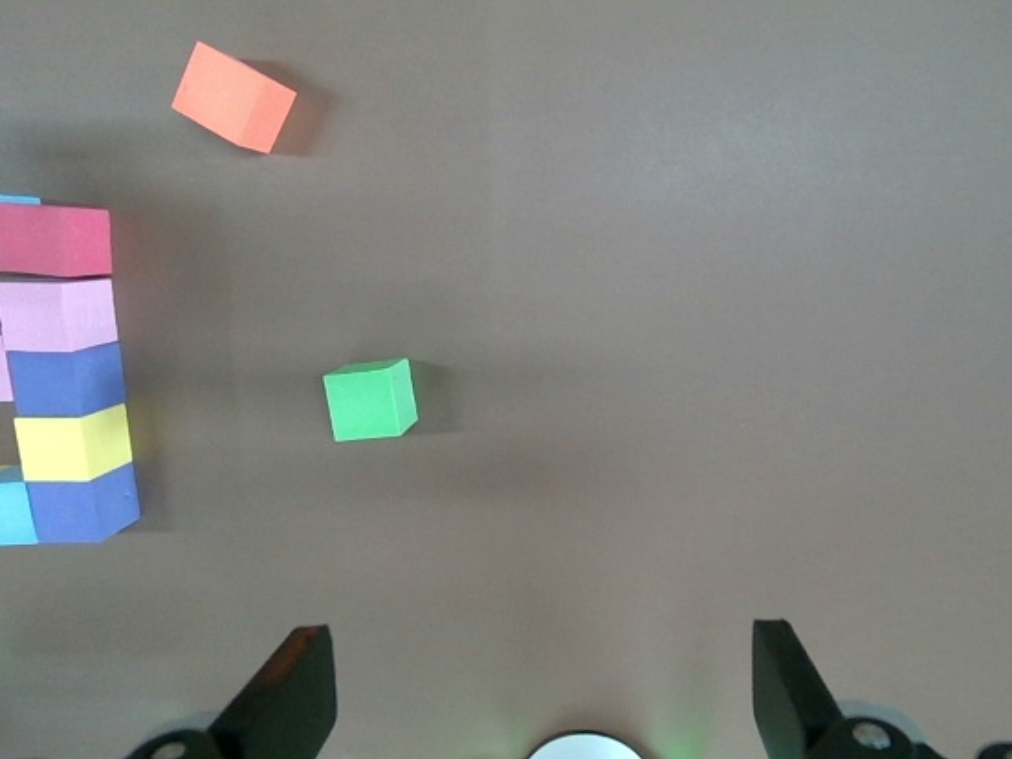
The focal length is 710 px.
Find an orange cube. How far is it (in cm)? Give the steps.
Pixel: (239, 103)
Opposite edges: (216, 132), (249, 66)
Size in the image = √((249 - 216)² + (132 - 66)²) = 74 px
True size ≈ 6.0 cm
Depth = focal length × true size / size in the image = 710 × 6.0 / 74 = 57.6 cm
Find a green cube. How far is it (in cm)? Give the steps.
Pixel: (369, 393)
Opposite edges: (328, 407), (413, 393)
Size in the image = √((413 - 328)² + (407 - 393)²) = 86 px
True size ≈ 7.5 cm
Depth = focal length × true size / size in the image = 710 × 7.5 / 86 = 61.9 cm
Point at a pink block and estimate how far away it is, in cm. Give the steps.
Pixel: (46, 318)
Opposite edges: (56, 282), (59, 350)
Size in the image = √((59 - 56)² + (350 - 282)²) = 68 px
True size ≈ 5.9 cm
Depth = focal length × true size / size in the image = 710 × 5.9 / 68 = 61.6 cm
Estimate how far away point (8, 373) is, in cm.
65.6
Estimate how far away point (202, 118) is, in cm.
58.0
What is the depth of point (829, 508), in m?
0.690
